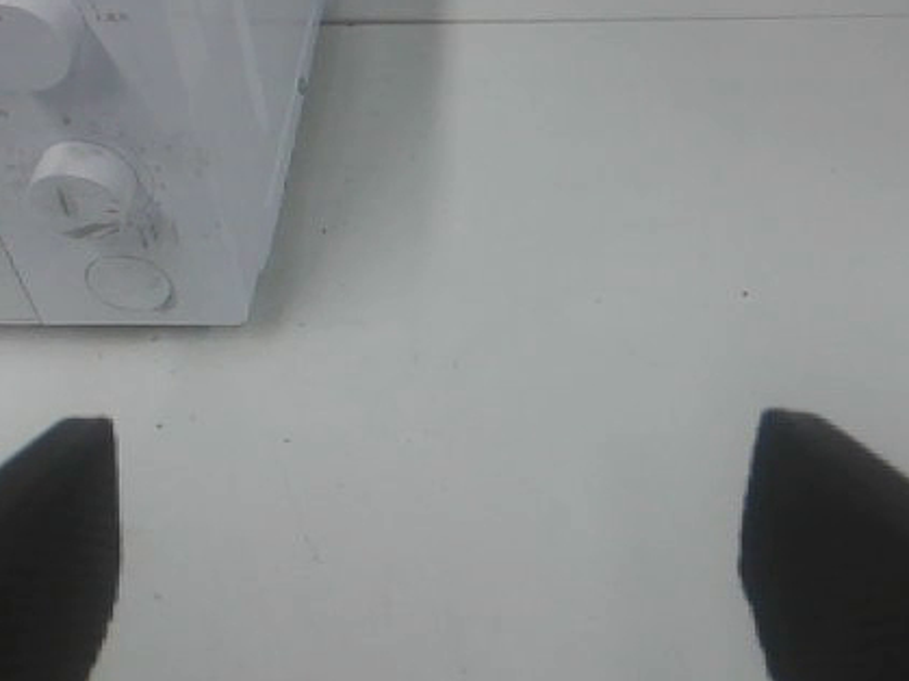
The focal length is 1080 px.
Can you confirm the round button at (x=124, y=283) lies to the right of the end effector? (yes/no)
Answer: No
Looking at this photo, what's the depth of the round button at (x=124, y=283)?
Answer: Approximately 45.9 cm.
